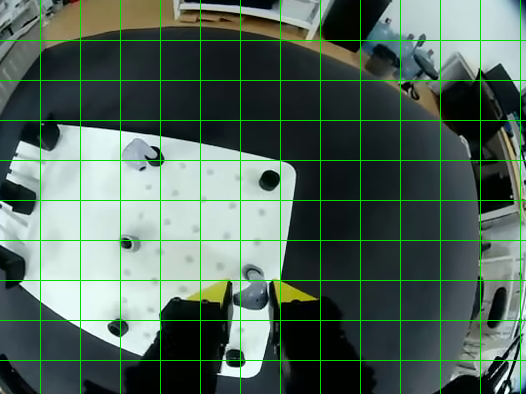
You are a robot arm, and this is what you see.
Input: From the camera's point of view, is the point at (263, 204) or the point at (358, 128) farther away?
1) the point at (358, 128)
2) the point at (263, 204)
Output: 1
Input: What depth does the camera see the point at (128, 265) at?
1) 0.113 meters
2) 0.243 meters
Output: 1
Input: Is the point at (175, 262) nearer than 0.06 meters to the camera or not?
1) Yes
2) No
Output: 2
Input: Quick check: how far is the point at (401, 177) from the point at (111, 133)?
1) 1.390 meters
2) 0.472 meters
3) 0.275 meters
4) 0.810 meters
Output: 3
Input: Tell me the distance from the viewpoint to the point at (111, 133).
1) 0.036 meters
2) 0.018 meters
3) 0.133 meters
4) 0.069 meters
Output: 3
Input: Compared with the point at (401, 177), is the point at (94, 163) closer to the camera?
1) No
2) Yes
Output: 2
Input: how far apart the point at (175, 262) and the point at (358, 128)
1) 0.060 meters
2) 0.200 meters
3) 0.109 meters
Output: 2
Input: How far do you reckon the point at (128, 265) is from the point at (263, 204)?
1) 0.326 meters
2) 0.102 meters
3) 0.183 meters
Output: 2
